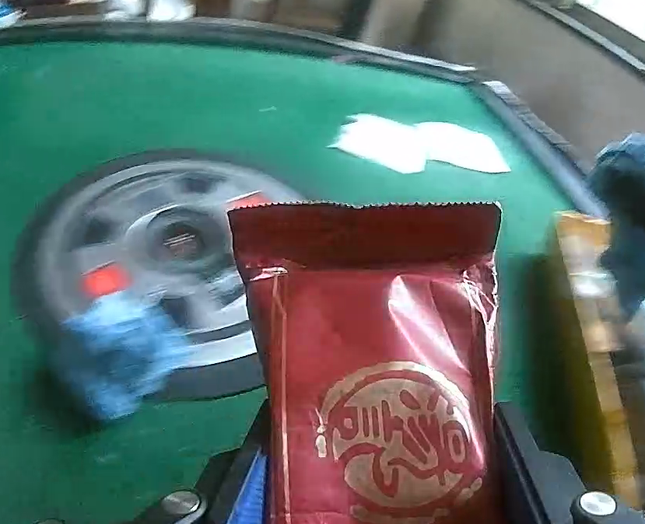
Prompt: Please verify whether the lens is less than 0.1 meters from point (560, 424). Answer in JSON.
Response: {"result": false}

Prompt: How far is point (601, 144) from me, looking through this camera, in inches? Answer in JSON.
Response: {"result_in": 50.1}

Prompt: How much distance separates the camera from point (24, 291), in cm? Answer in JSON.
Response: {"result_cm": 24.4}

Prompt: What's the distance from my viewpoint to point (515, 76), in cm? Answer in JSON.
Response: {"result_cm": 169.3}

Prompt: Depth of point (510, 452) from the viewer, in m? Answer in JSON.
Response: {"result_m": 0.088}

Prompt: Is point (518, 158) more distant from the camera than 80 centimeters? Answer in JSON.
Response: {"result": false}

